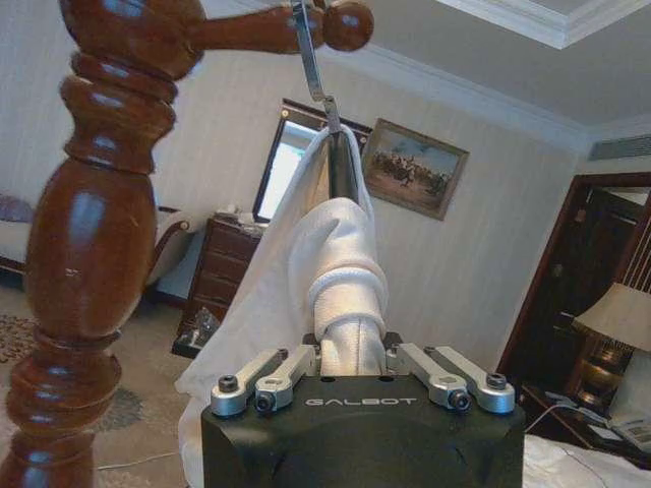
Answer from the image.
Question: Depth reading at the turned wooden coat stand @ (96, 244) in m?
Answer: ~0.27 m

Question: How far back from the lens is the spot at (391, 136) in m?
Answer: ~3.27 m

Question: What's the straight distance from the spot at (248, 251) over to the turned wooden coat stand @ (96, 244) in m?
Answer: ~2.59 m

